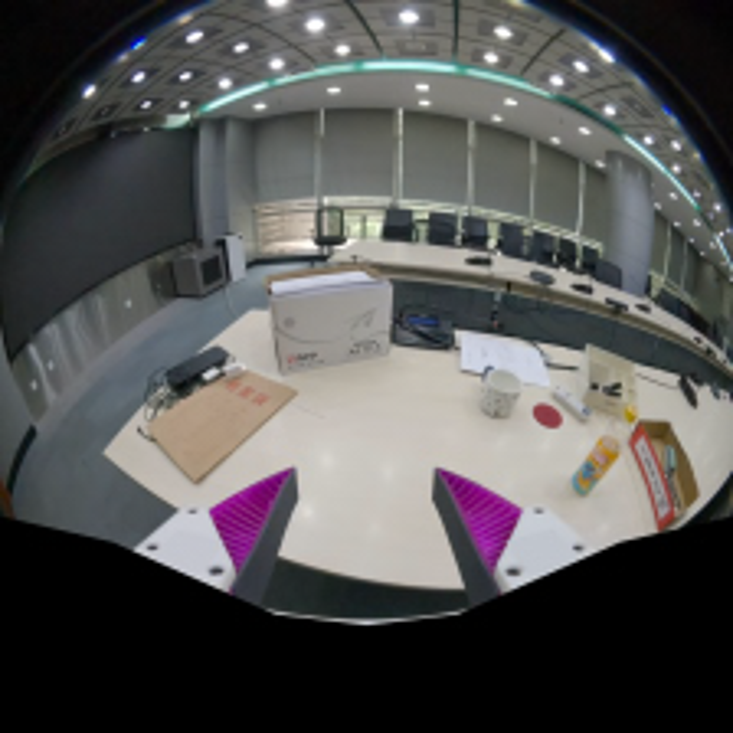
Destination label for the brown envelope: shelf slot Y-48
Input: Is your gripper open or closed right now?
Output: My gripper is open, with a clear gap between its two fingers.
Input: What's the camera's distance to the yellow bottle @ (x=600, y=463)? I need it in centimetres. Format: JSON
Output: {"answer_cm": 37.1}
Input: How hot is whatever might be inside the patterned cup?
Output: I can't tell the temperature of anything in the cup from a photo.
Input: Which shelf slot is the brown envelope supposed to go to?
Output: The brown envelope should go to shelf slot Y-48.
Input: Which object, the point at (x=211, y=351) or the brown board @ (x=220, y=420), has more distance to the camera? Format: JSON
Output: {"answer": "point at (x=211, y=351)"}
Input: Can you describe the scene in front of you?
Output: I'm looking at a pale table in a large conference room, with a white box, a brown envelope, a patterned cup, an orange and yellow bottle and some papers on it. Behind it are a long curved table with a row of dark chairs, covered windows and a big dark screen on the left. The ceiling is dotted with many lights.
